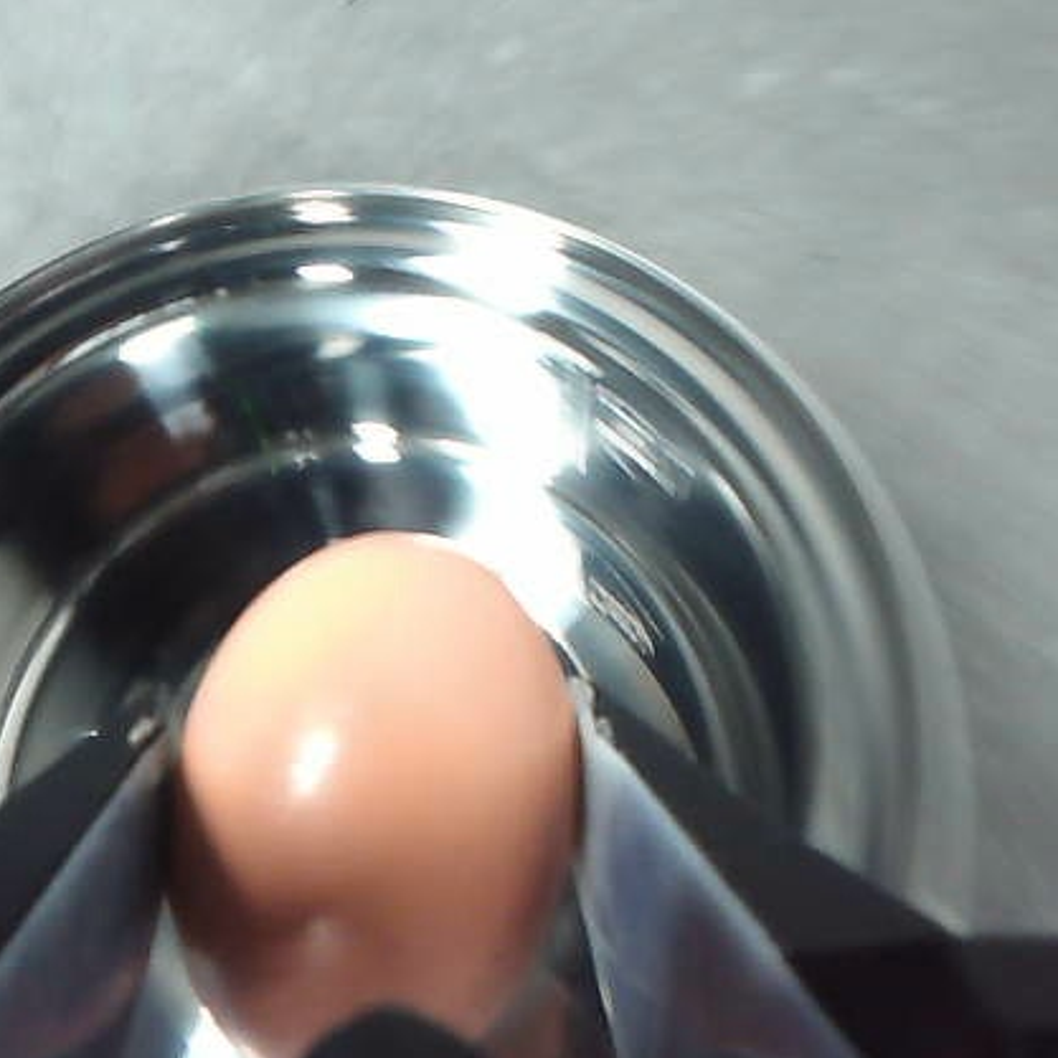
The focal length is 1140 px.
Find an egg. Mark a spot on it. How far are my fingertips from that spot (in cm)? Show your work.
Where the fingertips would meet: at (371, 716), depth ~ 13.4 cm
Egg: at (379, 777), depth ~ 10.3 cm
Forward = object depth - fingertip depth = 10.3 - 13.4 = -3.1 cm
Right of the fingertips ~ 0.1 cm
Down from the fingertips ~ -0.1 cm
Distance = sqrt(forward**2 + right**2 + down**2) = sqrt((-3.1)**2 + 0.1**2 + (-0.1)**2) = 3.1 cm
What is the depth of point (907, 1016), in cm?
6.4
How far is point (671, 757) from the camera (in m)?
0.112
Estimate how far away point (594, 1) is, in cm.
47.4
